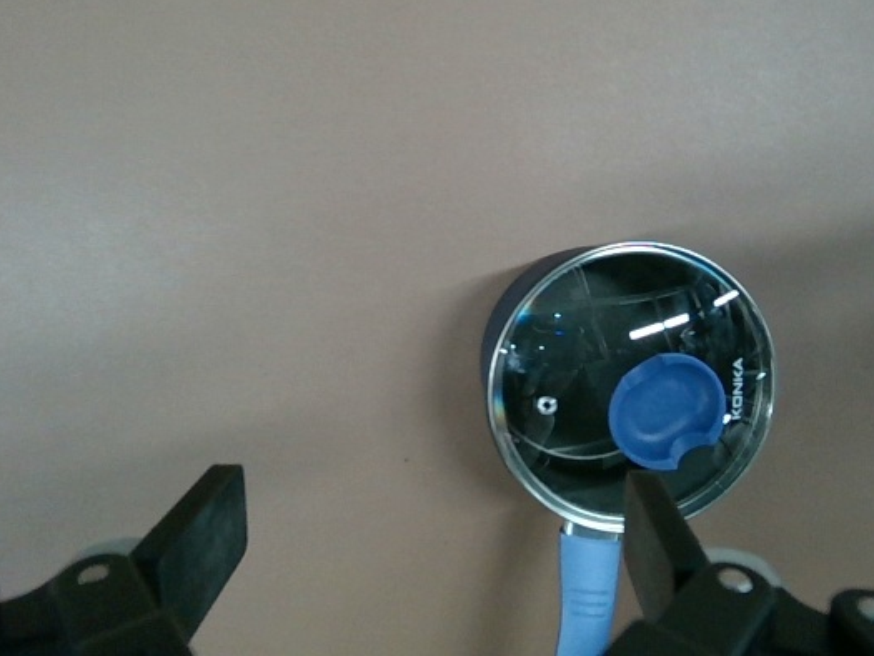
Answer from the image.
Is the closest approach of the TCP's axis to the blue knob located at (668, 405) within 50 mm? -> No.
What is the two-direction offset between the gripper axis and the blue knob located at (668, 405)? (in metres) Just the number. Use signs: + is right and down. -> [0.109, 0.026]
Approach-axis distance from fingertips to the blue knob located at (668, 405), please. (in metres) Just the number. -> 0.168
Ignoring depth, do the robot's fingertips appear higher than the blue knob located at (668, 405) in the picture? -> No.
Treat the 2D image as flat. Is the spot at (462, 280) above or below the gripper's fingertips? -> Above.
